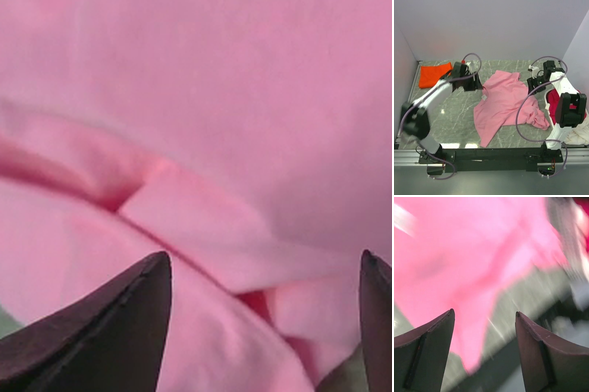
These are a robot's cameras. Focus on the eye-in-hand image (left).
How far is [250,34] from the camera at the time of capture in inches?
6.80

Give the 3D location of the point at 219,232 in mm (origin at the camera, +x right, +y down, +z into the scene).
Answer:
(8, 12, 195)

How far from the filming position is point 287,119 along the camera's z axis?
0.560 ft

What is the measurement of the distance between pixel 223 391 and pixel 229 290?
0.040 meters

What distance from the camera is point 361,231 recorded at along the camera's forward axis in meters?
0.179

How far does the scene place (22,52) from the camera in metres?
0.213

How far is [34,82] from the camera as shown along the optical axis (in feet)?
0.685

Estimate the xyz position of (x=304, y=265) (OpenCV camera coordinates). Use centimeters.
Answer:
(3.7, 2.3, 19.2)

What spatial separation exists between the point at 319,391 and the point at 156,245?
4.59 inches

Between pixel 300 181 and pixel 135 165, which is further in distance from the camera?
pixel 135 165

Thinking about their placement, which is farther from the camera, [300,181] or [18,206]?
[18,206]

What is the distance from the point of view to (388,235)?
18.2cm

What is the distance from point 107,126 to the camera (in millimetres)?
190

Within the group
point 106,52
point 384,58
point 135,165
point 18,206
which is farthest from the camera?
point 18,206

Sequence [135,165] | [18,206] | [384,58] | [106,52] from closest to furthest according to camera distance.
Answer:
[384,58], [106,52], [135,165], [18,206]

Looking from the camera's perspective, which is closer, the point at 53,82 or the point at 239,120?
the point at 239,120

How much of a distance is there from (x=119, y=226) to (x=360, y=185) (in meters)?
0.091

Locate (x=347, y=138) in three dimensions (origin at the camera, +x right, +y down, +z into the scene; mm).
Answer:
(45, -17, 167)

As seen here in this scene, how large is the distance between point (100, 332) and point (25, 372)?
0.065ft

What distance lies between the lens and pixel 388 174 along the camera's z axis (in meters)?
0.170

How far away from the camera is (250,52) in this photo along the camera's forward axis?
173 mm

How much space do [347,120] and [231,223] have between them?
51 mm

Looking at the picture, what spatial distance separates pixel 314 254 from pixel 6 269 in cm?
16.2
